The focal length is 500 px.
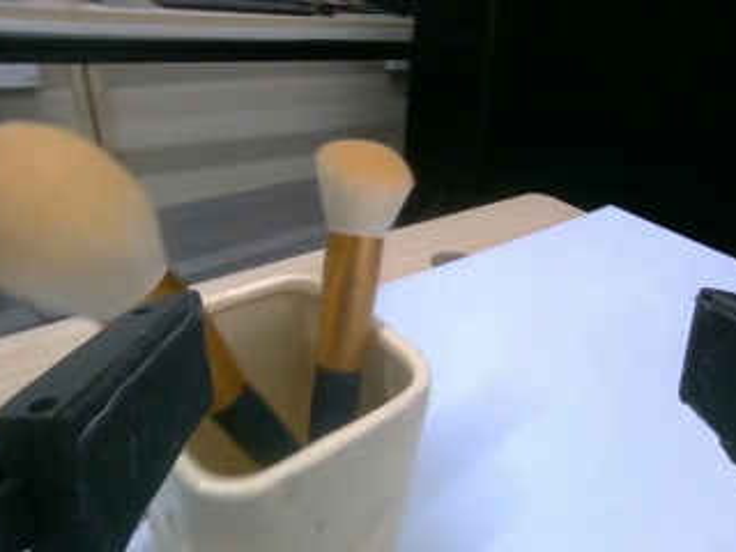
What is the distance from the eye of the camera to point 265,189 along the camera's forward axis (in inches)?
62.82

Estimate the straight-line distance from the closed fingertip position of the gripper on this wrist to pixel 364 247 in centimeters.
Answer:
6.8

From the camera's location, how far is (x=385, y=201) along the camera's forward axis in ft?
0.577

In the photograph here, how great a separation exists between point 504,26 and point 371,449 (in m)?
1.372

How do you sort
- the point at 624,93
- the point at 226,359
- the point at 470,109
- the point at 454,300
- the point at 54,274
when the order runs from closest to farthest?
the point at 54,274 → the point at 226,359 → the point at 454,300 → the point at 624,93 → the point at 470,109

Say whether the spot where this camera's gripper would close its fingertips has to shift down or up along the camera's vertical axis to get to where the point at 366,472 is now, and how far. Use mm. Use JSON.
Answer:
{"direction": "down", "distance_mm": 51}

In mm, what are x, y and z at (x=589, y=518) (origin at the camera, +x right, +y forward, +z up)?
(109, 238, -119)

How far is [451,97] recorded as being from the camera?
1321 millimetres

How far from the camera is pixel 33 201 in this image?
11.9cm

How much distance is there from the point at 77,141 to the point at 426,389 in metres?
0.120

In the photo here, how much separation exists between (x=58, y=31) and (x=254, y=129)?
691 millimetres

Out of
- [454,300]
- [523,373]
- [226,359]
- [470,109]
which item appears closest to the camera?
[226,359]

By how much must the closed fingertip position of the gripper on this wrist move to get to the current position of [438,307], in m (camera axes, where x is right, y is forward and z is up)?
(0.038, 0.268, -0.016)

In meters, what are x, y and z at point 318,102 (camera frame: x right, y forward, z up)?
(-0.153, 1.566, 0.542)

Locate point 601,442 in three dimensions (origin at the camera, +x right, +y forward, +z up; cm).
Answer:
(13.4, 27.9, -9.6)

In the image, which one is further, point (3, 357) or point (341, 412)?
point (3, 357)

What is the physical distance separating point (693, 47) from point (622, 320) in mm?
790

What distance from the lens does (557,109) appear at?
1.195m

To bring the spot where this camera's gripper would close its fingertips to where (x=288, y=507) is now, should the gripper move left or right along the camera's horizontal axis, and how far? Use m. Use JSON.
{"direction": "left", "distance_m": 0.036}

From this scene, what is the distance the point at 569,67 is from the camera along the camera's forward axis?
113.7 cm

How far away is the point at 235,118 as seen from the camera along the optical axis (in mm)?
1415

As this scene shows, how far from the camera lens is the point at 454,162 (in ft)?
4.743

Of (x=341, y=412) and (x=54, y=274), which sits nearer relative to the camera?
(x=54, y=274)

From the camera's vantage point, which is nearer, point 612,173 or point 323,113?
point 612,173

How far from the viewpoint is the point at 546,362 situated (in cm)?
33.5

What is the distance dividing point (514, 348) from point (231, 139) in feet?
4.173

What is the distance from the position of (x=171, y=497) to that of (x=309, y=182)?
161.2 cm
